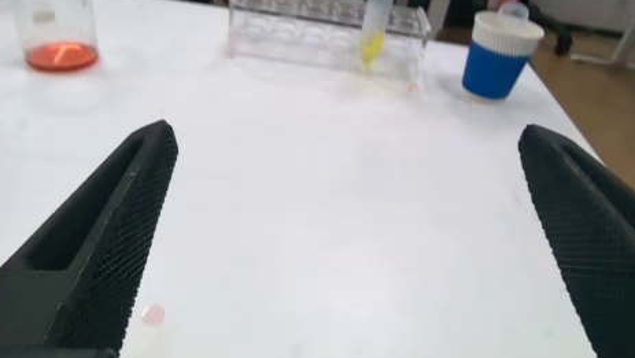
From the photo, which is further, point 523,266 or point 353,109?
point 353,109

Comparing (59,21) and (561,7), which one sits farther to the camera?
(561,7)

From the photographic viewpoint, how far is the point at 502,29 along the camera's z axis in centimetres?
51.8

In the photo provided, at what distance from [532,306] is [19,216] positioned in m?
0.361

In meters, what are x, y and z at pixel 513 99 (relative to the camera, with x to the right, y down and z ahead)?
(0.246, -0.100, 0.553)

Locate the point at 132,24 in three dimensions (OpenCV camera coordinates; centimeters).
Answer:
(-24.9, -20.9, 58.5)

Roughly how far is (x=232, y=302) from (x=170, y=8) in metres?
0.524

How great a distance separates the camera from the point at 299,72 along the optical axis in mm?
538

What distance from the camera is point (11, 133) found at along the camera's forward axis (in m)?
0.375

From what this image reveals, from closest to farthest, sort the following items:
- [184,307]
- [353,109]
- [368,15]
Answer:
[184,307] < [353,109] < [368,15]

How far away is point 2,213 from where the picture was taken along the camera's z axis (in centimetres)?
30.8

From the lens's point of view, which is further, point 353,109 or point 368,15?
point 368,15

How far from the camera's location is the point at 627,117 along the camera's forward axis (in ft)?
7.362

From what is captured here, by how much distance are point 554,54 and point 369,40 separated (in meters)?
2.780

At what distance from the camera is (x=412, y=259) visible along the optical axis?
0.328m

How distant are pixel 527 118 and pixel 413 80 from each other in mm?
141

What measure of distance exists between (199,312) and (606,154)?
2.124 meters

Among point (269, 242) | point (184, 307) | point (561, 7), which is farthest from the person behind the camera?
point (561, 7)

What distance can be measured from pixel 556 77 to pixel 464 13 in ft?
2.722

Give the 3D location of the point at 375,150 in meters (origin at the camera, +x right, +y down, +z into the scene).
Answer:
(0.055, -0.028, 0.429)

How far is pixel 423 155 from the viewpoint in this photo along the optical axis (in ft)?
1.415

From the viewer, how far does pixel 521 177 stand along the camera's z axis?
1.391ft

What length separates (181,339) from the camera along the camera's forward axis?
0.841 feet
